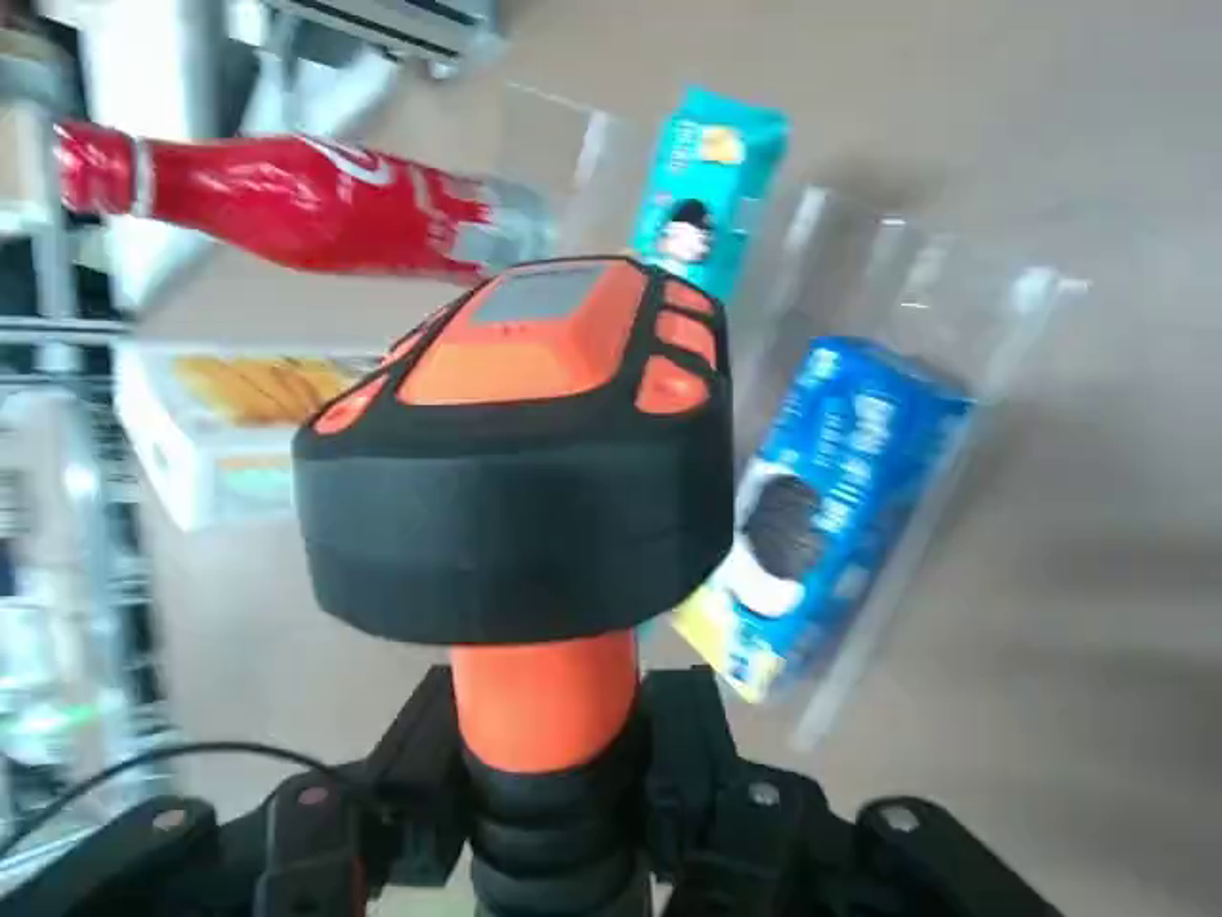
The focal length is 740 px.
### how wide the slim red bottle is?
Approximately 49mm

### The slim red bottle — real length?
Approximately 183mm

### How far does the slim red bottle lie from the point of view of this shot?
Approximately 271mm

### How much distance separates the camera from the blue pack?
Approximately 330mm

